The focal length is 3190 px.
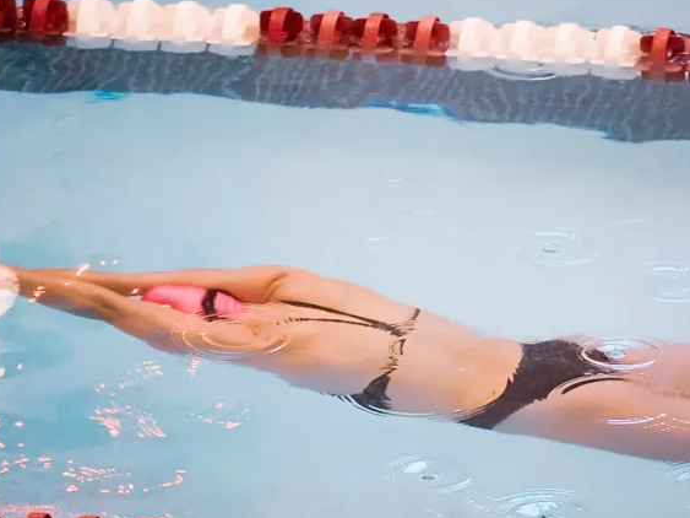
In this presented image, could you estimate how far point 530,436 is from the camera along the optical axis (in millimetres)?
6384

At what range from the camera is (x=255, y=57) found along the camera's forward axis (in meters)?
8.16

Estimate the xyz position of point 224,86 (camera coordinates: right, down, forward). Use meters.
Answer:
(-0.30, -0.43, 8.02)

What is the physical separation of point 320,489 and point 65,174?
157 centimetres

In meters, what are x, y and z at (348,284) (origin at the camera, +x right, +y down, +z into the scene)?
(0.01, 0.05, 6.99)

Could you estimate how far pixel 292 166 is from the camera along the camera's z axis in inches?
299

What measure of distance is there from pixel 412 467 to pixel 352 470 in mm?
120

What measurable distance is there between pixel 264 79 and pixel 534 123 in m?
0.72

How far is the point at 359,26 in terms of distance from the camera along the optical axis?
26.9 feet

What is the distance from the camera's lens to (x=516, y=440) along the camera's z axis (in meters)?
6.37

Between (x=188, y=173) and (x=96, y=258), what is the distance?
19.9 inches

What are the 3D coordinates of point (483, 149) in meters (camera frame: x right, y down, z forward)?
(0.33, -0.26, 7.67)

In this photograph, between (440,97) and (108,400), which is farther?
(440,97)

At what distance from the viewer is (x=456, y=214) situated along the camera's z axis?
7337mm

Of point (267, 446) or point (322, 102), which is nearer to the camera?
point (267, 446)

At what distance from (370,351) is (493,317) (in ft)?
0.99

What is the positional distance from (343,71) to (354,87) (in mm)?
102

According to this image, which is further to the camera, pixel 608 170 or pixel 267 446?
pixel 608 170

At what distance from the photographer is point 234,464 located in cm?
629

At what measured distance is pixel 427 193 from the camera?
24.5 ft

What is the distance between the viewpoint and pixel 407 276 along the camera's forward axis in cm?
704
